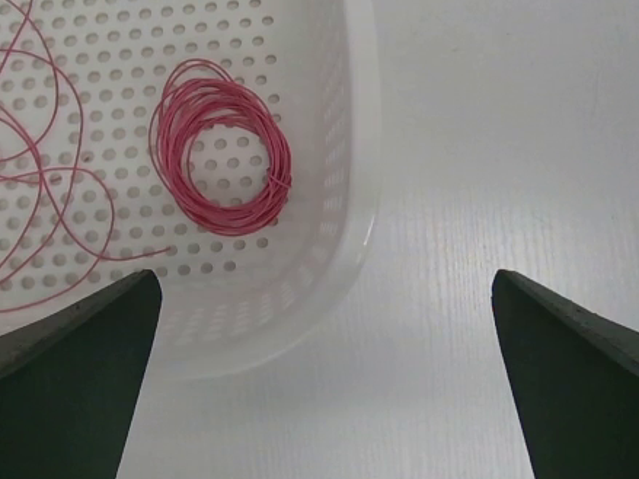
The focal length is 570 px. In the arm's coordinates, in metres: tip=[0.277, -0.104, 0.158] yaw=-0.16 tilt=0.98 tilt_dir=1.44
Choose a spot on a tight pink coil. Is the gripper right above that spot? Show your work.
Tight pink coil: at (195, 107)
Going straight down, the gripper lands at: (334, 280)
Offset right in the image ≈ -0.075 m
Offset up in the image ≈ 0.087 m
Image right, in the arm's axes = (cos(yaw), sin(yaw)) = (cos(-0.16), sin(-0.16)) = (0.987, -0.159)
Image up, in the arm's axes = (-sin(yaw), cos(yaw)) = (0.159, 0.987)
Move = offset right * image right + offset up * image up = -0.075 * (0.987, -0.159) + 0.087 * (0.159, 0.987) = (-0.060, 0.098) m
Target = tip + move = (0.277, -0.104) + (-0.060, 0.098) = (0.217, -0.006) m
Length of the move = sqrt((-0.060)^2 + 0.098^2) = 0.115 m
Lined up (within 0.02 m)? 0.115 >= 0.02, so no
